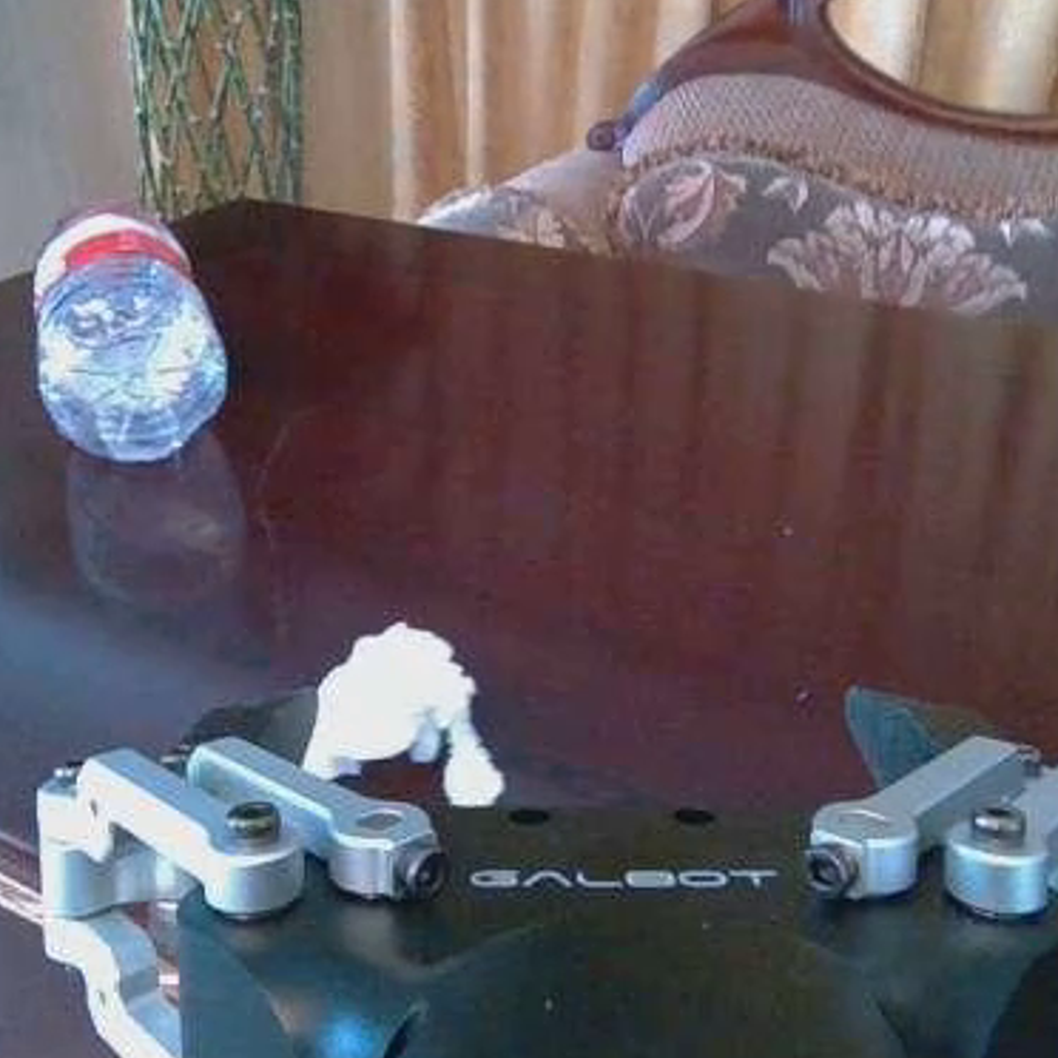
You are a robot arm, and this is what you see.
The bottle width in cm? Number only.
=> 6.4
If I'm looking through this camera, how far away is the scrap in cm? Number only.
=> 26.0
